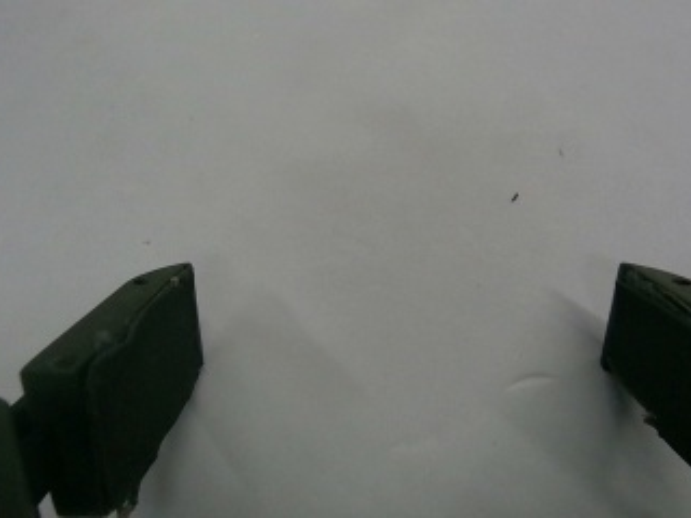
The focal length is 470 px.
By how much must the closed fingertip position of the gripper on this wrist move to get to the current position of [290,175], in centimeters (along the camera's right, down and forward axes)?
(-2.6, -2.8, 1.0)

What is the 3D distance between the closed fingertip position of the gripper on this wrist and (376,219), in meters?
0.017

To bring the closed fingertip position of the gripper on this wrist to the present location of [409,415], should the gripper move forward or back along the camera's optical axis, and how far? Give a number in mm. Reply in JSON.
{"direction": "back", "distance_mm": 18}

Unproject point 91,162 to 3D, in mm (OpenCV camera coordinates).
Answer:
(-68, -26, 127)

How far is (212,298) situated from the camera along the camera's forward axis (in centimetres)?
10.7

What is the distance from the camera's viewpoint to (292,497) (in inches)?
3.47

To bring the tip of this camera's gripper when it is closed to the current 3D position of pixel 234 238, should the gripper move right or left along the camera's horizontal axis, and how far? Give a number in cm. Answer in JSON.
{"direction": "left", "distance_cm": 3.9}

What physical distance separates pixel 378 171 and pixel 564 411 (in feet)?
0.230

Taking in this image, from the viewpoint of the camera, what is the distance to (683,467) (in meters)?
0.087

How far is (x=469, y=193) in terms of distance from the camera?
0.385 feet

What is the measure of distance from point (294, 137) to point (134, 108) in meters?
0.048

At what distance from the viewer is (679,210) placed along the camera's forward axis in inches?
4.45

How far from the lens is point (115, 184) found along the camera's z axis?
0.123 m

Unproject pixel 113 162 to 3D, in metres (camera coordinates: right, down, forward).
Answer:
(-0.062, -0.026, 0.127)

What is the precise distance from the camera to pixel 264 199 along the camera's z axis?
11.9cm

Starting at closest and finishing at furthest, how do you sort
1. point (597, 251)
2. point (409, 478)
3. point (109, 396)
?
point (109, 396)
point (409, 478)
point (597, 251)

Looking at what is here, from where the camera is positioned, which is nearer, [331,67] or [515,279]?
[515,279]

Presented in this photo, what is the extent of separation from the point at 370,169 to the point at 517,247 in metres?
0.042

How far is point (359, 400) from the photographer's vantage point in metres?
0.096

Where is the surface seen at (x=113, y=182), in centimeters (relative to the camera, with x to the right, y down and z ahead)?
(-6.0, -2.0, 12.4)

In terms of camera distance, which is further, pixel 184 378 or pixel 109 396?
pixel 184 378

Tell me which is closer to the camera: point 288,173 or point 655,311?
point 655,311

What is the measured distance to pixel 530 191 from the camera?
11.7 cm

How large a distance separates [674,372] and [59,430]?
0.282 feet

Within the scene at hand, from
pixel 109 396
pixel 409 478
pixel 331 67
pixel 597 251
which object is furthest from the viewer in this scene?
pixel 331 67

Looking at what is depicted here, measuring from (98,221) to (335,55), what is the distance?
3.24 inches
